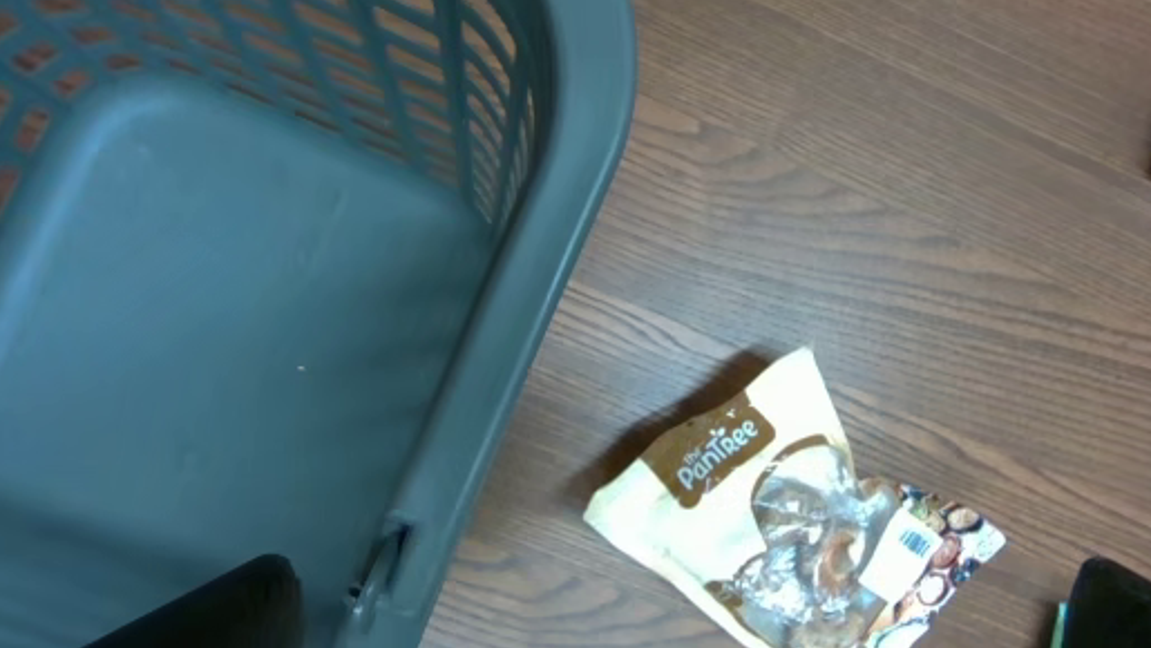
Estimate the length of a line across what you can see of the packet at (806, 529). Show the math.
True size ≈ 19.5 cm
Edges: (684, 423), (923, 632)
Apparent size = √((923 - 684)² + (632 - 423)²) = 317 px
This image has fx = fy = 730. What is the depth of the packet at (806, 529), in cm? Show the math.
Distance = focal length · true size / apparent size = 730 · 19.5 / 317 = 44.9 cm
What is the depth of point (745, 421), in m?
0.42
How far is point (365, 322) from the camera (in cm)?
40.2
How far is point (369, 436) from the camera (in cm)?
39.9
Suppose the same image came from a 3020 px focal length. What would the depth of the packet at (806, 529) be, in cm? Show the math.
Distance = focal length · true size / apparent size = 3020 · 19.5 / 317 = 185.8 cm
